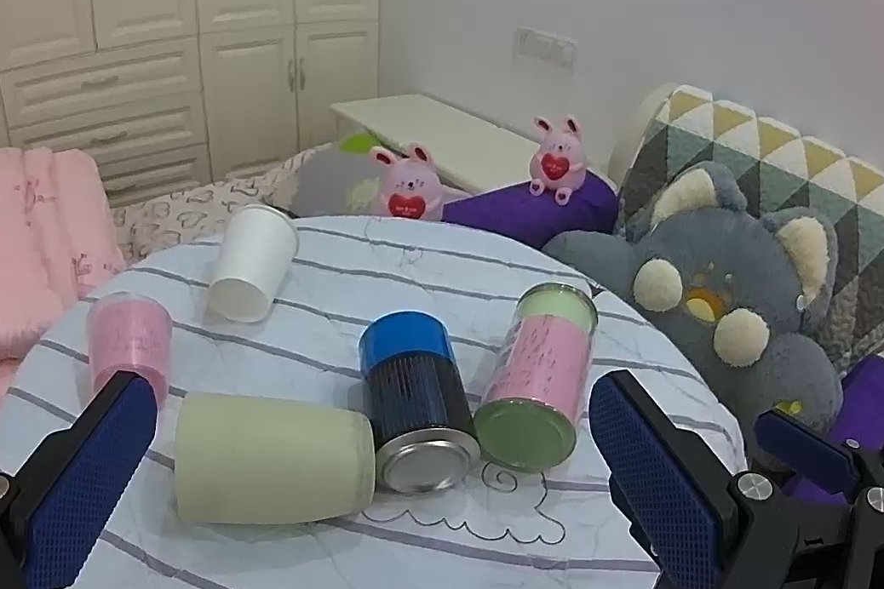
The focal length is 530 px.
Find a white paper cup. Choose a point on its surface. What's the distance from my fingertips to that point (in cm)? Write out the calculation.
Where the fingertips would meet: pixel (368, 361), depth ≈ 13.1 cm
White paper cup: pixel (260, 242), depth ≈ 43.8 cm
Forward = object depth - fingertip depth = 43.8 - 13.1 = 30.7 cm
Right of the fingertips ≈ -9.2 cm
Down from the fingertips ≈ -2.0 cm
Straight-line distance = √(forward² + right² + down²) = √(30.7² + (-9.2)² + (-2.0)²) = 32.1 cm
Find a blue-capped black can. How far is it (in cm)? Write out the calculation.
Pixel: (416, 395)
Edge pixels: (366, 409), (465, 394)
Apparent span = √((465 - 366)² + (409 - 394)²) = 100 px
True span ≈ 5.9 cm
Depth = focal length · true span / apparent span = 530 · 5.9 / 100 = 31.3 cm
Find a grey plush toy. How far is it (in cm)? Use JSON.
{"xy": [732, 288], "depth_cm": 68.6}
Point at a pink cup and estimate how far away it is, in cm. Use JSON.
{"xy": [127, 326], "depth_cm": 33.7}
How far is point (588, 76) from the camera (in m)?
1.305
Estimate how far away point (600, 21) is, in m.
1.218
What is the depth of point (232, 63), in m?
1.925
